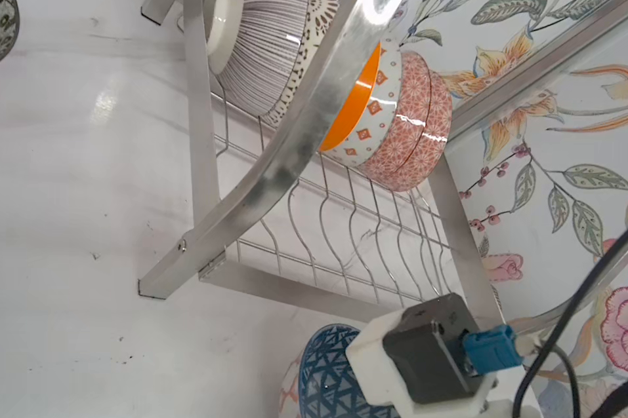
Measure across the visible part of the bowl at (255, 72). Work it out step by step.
Actual span ≈ 4.8 cm
Opposite edges: (235, 29), (301, 40)
Span in pixels = √((301 - 235)² + (40 - 29)²) = 67 px
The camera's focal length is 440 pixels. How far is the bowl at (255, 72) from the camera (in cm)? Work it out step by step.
Distance from the camera = focal length × actual span / span in pixels = 440 × 4.8 / 67 = 31.5 cm
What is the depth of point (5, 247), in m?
0.25
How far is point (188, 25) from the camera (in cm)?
35.1
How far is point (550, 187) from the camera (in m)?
0.70
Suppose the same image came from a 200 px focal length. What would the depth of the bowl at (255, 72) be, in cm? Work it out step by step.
Distance from the camera = focal length × actual span / span in pixels = 200 × 4.8 / 67 = 14.3 cm
